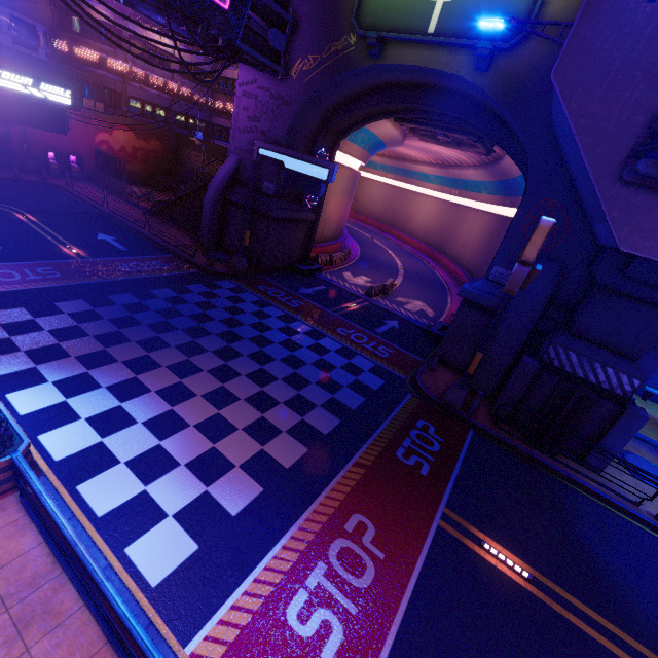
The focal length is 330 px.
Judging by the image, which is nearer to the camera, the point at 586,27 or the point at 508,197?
the point at 586,27

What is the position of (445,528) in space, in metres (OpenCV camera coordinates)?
(2.96, 5.08, 8.36)

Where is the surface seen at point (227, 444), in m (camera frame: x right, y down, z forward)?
(-2.72, 3.10, 8.83)

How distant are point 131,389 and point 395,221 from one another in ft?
174

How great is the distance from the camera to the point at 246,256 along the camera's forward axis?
73.1ft

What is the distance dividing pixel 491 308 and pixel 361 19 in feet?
46.9

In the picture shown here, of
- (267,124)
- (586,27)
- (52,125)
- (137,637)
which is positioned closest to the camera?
(137,637)

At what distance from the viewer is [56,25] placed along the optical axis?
28.3 m

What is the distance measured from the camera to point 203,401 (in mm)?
9984

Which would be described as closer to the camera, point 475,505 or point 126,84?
point 475,505

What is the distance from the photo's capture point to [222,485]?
25.4 feet

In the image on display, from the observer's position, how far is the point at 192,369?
11172 millimetres

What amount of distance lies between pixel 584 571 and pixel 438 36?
61.9 ft

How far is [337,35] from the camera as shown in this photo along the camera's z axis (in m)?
16.2

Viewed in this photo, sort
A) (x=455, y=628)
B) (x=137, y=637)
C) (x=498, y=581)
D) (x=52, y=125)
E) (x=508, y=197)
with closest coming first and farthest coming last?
(x=137, y=637), (x=455, y=628), (x=498, y=581), (x=52, y=125), (x=508, y=197)

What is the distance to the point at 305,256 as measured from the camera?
84.8 feet

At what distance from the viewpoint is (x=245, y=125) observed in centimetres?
2041

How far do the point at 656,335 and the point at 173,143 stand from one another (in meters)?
43.3

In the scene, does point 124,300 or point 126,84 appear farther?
point 126,84

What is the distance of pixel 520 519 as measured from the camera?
929 cm

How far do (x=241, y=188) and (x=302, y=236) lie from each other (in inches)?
203

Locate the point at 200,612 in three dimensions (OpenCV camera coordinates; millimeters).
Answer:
(-2182, 4829, 5609)

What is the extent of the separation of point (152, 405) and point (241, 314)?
23.3ft
